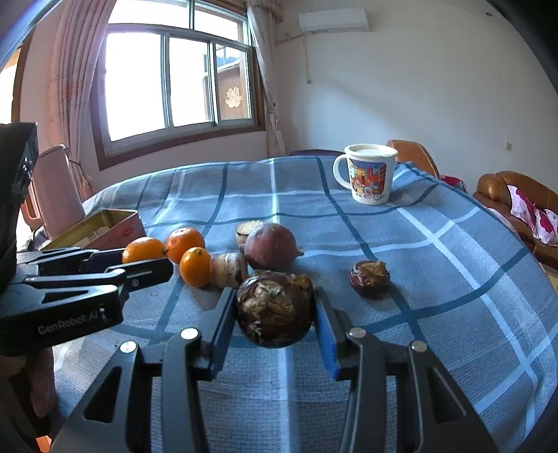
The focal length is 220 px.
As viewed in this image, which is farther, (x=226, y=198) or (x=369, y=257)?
(x=226, y=198)

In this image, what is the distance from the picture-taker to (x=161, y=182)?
0.454m

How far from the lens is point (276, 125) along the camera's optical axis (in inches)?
90.01

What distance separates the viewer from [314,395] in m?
0.102

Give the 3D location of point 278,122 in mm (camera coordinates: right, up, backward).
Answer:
(77, 1393, -2305)

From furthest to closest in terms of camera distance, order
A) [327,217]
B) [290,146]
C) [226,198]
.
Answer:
[290,146], [226,198], [327,217]

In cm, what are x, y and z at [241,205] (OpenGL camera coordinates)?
(-5.5, 6.0, -37.6)

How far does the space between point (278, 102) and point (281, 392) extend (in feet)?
9.279

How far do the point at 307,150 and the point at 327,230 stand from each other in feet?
7.303

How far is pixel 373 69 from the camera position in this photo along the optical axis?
159.0cm

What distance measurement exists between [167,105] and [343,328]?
69.47 inches

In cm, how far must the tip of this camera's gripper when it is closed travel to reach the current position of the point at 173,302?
11.0

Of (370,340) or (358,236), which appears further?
(358,236)

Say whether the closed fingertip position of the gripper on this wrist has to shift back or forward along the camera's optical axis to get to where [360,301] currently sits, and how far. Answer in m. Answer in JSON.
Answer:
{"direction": "forward", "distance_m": 0.039}

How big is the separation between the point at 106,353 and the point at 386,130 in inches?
102.99

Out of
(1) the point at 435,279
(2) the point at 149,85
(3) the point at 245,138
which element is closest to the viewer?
(1) the point at 435,279

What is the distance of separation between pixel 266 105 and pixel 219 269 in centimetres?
254.2

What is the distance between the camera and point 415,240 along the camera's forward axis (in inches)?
9.35

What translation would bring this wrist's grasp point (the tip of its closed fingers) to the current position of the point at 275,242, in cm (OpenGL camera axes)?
(0.1, 3.3, -5.8)

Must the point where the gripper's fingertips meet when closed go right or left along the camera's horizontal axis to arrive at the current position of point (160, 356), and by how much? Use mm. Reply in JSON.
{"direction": "left", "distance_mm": 43}

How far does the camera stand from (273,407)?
9.7 cm

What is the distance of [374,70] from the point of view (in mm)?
1600

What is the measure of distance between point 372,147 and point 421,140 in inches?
85.53

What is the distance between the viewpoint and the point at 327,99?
2.061m

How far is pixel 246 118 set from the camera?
2083 millimetres

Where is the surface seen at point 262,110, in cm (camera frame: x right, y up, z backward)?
(-11.2, 149.1, -216.3)

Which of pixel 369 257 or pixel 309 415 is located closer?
pixel 309 415
